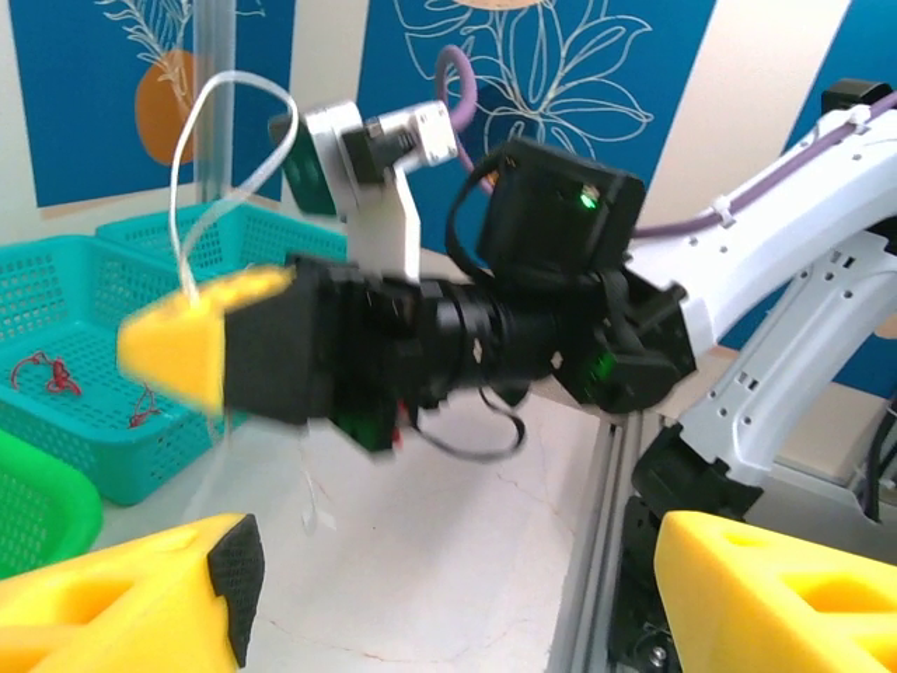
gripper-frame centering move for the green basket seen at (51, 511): left by 25.7 centimetres; down by 17.9 centimetres
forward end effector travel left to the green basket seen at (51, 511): 19.4 centimetres
